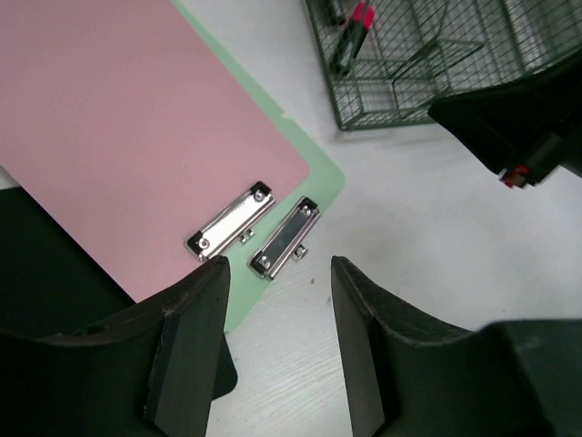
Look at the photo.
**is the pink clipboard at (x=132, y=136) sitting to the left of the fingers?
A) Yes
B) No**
A) Yes

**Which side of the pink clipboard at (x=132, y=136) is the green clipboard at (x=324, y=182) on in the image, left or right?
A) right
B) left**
A) right

